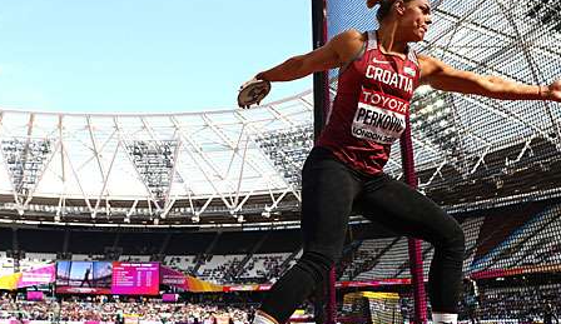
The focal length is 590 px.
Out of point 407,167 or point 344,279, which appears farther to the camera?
point 344,279

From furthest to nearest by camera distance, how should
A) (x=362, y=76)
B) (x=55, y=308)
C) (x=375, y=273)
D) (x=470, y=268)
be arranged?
1. (x=55, y=308)
2. (x=375, y=273)
3. (x=470, y=268)
4. (x=362, y=76)

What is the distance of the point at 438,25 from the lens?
1149 cm

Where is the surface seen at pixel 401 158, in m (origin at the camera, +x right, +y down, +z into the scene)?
(1.62, -0.05, 7.91)

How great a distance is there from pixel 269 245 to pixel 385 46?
45653 mm

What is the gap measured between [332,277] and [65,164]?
38.9 m

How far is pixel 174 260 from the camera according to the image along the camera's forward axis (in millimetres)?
47792

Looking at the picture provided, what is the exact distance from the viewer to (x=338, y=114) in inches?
111

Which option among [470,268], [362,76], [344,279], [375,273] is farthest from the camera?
[375,273]

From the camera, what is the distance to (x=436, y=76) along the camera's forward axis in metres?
3.14

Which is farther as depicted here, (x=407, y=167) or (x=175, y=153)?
(x=175, y=153)

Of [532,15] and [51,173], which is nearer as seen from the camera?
[532,15]

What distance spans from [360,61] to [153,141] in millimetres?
40532

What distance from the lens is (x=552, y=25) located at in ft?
25.9

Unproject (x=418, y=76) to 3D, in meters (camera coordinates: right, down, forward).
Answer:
(0.70, -0.43, 3.00)

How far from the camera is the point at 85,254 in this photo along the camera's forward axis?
157 feet

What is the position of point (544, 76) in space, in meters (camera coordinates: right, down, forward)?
(3.98, -1.29, 8.89)

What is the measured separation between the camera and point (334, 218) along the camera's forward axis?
2687mm

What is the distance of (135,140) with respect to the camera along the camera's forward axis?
1667 inches

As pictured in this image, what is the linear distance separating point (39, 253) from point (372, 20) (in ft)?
146

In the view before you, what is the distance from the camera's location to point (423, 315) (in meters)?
7.46

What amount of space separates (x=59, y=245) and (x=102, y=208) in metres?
5.60

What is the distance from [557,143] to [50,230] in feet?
155
